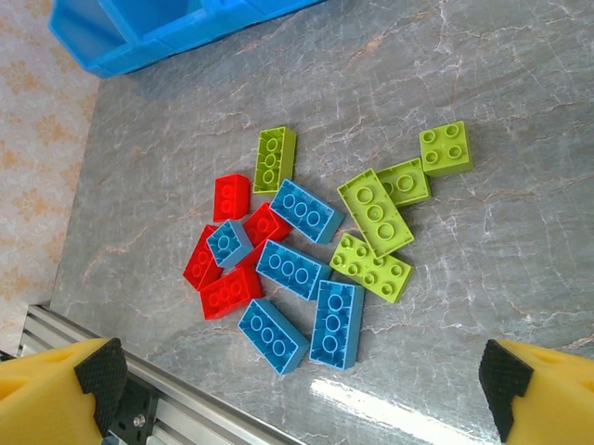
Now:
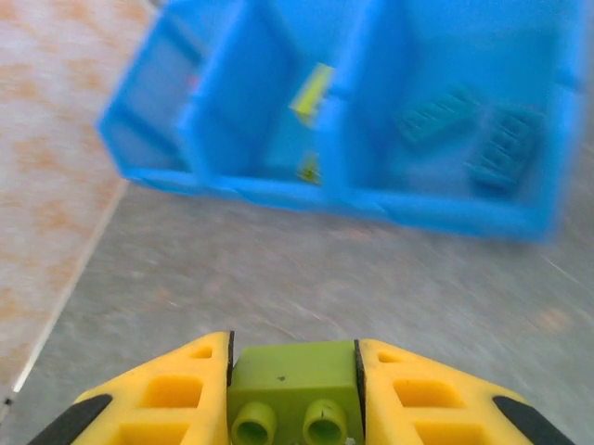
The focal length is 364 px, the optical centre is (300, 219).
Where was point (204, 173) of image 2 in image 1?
[131, 33]
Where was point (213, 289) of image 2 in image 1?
[167, 130]
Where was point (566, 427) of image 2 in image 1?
[380, 107]
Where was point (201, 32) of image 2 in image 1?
out of view
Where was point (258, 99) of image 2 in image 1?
out of view
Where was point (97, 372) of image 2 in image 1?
[105, 219]
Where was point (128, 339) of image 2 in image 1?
[120, 190]
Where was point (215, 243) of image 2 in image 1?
[163, 98]
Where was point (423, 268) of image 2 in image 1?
[294, 48]
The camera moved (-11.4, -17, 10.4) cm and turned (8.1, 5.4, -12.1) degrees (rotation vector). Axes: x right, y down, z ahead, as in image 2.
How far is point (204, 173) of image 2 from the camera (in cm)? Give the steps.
In image 1: (131, 33)
Lens distortion: small
With the camera's turn undone = (131, 33) rotated by (-8.1, -5.4, 12.1) degrees = (138, 54)
Disparity in y = 54 - 173 = -119 px
Pixels from centre = 54 - 219 = -165 px
Depth = (focal length * move down - pixels from centre * move ahead) / disparity = (364 * (-17) - (-165) * 10.4) / (-119) = (-6188 - (-1716)) / (-119) = -4472 / (-119) = 37.6 cm
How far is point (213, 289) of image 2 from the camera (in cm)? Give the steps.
In image 1: (167, 130)
Lens distortion: small
With the camera's turn undone = (167, 130) rotated by (-8.1, -5.4, 12.1) degrees = (148, 151)
Disparity in y = 151 - 289 = -138 px
Pixels from centre = 151 - 219 = -68 px
Depth = (focal length * move down - pixels from centre * move ahead) / disparity = (364 * (-17) - (-68) * 10.4) / (-138) = (-6188 - (-707.2)) / (-138) = -5480.8 / (-138) = 39.7 cm
